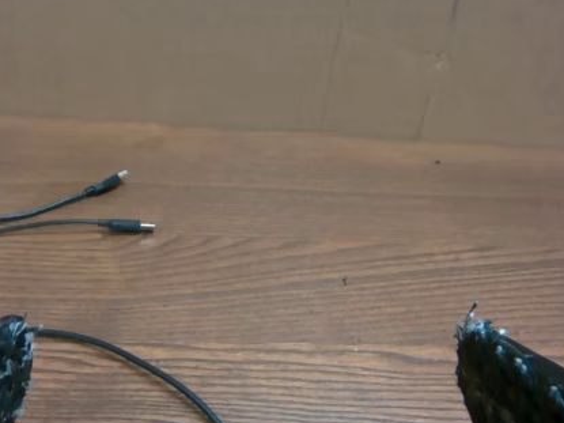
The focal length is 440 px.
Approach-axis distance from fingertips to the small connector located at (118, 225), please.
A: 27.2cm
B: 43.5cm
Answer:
A
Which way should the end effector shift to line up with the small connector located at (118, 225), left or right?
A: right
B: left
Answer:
B
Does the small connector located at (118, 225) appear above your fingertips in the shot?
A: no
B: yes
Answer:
B
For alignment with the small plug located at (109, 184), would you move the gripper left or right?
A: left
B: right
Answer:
A
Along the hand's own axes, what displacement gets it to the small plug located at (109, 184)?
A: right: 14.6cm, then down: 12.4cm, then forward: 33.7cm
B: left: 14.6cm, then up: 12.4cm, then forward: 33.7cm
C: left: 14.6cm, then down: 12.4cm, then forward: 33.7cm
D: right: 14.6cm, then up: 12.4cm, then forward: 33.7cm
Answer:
C
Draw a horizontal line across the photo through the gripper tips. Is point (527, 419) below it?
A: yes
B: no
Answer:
A
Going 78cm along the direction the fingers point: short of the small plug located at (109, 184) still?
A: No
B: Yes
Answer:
A
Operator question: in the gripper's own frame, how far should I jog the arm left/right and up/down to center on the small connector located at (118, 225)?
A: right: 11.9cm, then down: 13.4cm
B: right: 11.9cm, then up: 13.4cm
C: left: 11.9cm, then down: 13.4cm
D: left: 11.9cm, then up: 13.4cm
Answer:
C
